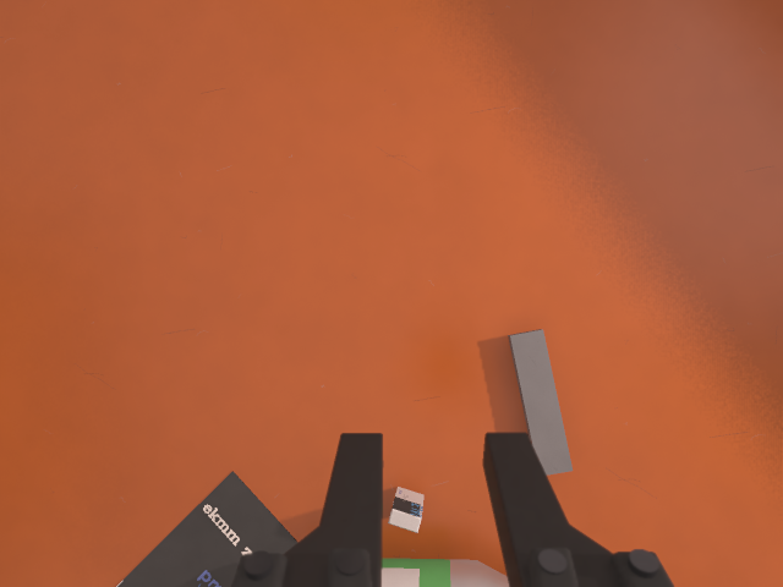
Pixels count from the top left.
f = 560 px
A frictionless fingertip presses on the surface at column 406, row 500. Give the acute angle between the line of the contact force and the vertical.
90 degrees
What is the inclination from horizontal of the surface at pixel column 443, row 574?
70 degrees
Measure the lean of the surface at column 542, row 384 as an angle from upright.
90 degrees
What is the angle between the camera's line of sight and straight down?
6 degrees
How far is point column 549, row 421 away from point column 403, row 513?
12 centimeters
